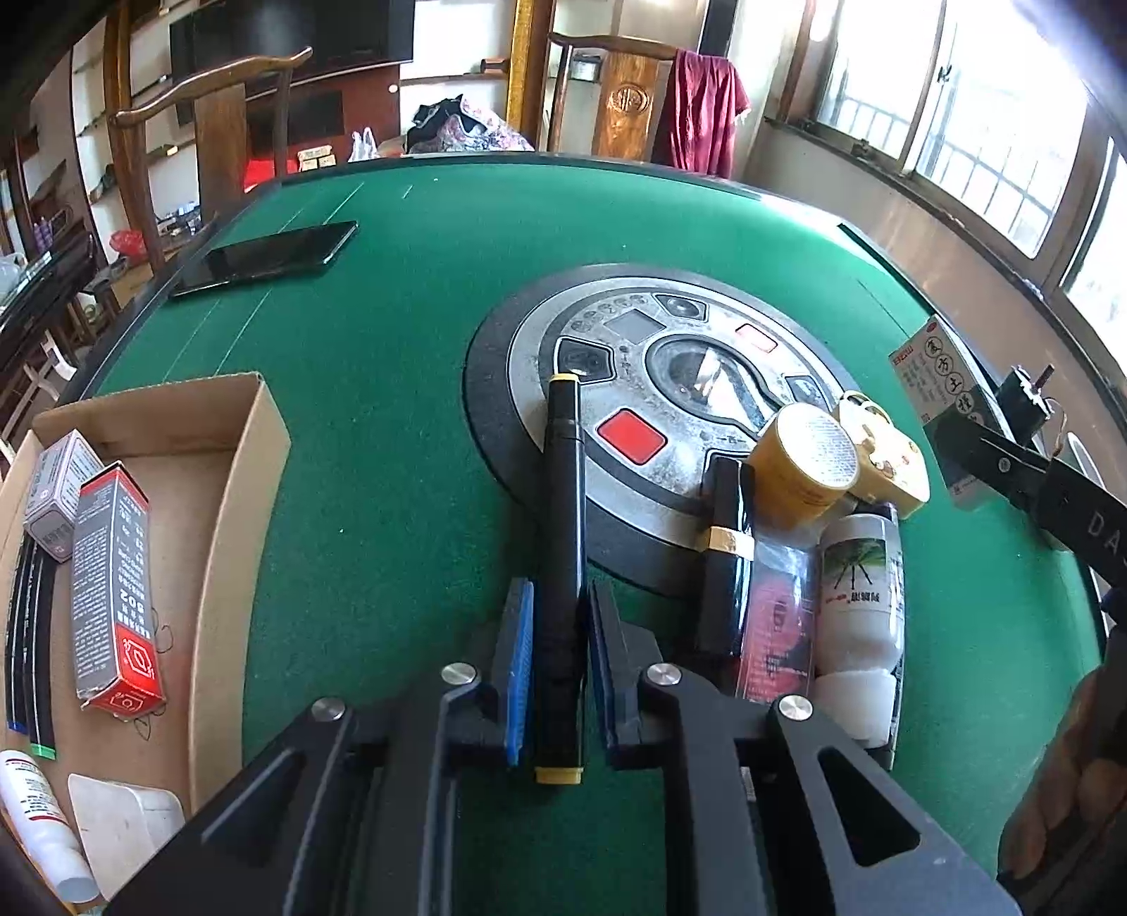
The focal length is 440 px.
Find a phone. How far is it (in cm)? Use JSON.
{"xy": [272, 258], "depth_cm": 23.5}
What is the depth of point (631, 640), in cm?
8.9
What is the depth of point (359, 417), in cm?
16.7
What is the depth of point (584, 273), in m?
0.248
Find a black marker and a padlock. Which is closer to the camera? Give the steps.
Black marker: pixel (561, 564), depth ≈ 11.9 cm
Padlock: pixel (880, 452), depth ≈ 16.1 cm
Depths: 11.9 < 16.1
Closer to the camera: black marker
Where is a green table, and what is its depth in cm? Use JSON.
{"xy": [395, 395], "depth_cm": 17.6}
